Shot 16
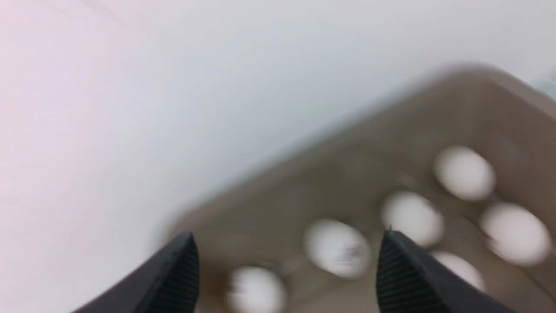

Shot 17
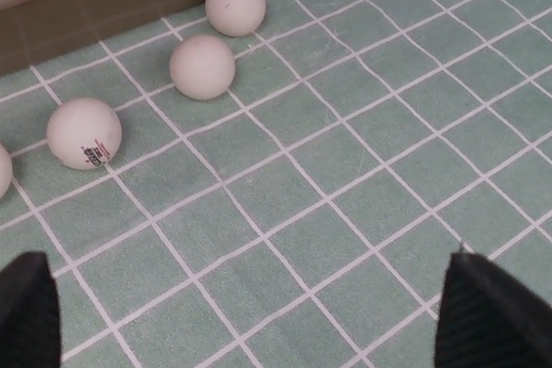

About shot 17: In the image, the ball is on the left.
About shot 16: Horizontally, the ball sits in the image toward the right.
